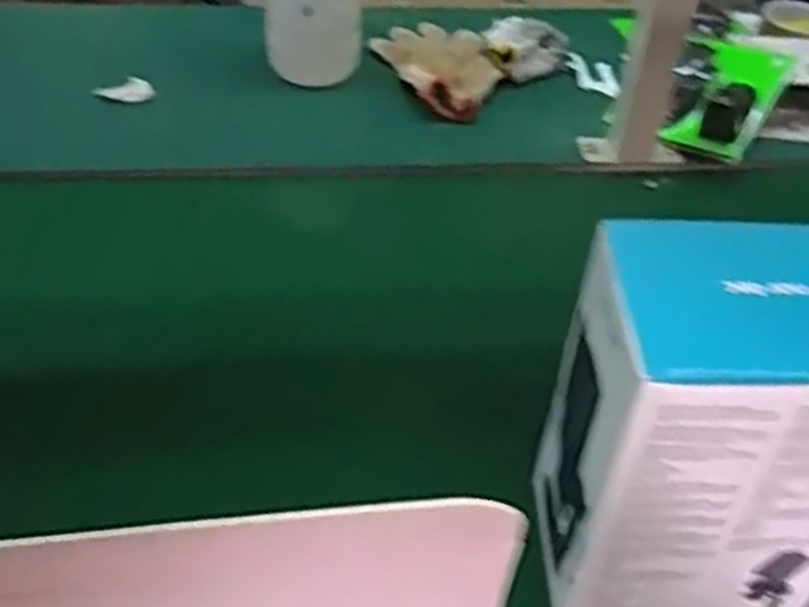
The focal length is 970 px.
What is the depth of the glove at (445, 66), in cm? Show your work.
Edges: (392, 28), (477, 114)
Real size ≈ 13.0 cm
Size in pixels = √((477 - 392)² + (114 - 28)²) = 121 px
Distance from the camera = focal length · real size / size in pixels = 970 · 13.0 / 121 = 104.2 cm
